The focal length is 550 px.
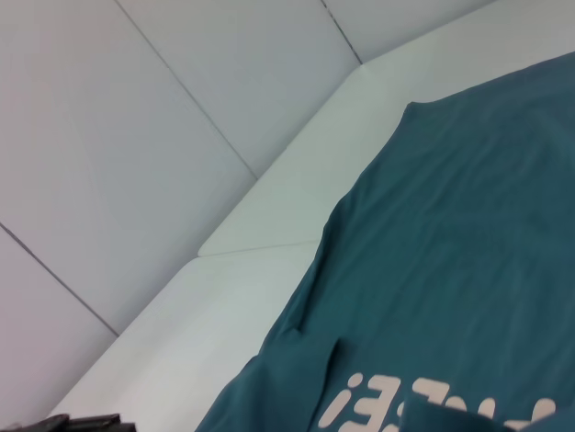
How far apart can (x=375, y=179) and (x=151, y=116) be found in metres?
0.45

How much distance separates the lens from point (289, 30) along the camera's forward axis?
1135 mm

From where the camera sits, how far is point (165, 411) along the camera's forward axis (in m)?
0.60

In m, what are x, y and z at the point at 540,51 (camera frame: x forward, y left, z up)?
(0.695, -0.313, 0.203)

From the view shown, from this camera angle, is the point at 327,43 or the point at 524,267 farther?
the point at 327,43

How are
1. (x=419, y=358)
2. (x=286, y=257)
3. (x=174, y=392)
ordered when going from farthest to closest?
1. (x=286, y=257)
2. (x=174, y=392)
3. (x=419, y=358)

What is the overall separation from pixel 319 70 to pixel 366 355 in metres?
0.84

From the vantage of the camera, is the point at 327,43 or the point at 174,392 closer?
the point at 174,392

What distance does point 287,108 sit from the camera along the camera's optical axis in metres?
1.14

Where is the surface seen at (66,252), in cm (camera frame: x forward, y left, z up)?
(87.4, 34.3, -5.6)

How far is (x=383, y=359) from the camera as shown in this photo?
43.1 cm

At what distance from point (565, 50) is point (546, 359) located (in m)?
0.46

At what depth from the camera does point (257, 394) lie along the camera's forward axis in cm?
47.5

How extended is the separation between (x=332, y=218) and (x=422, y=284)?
20.3 centimetres

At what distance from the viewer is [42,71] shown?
33.78 inches

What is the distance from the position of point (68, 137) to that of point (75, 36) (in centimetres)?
16.0

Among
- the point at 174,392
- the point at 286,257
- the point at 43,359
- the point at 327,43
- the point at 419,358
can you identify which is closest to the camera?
the point at 419,358

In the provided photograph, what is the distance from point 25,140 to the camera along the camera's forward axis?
2.763 feet

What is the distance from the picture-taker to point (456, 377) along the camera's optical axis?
0.37 metres

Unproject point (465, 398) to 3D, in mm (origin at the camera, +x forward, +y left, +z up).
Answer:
(354, -112, -115)

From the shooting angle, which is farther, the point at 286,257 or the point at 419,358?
the point at 286,257

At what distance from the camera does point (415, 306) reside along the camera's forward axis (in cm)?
45.6

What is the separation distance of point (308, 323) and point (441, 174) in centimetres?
21.8
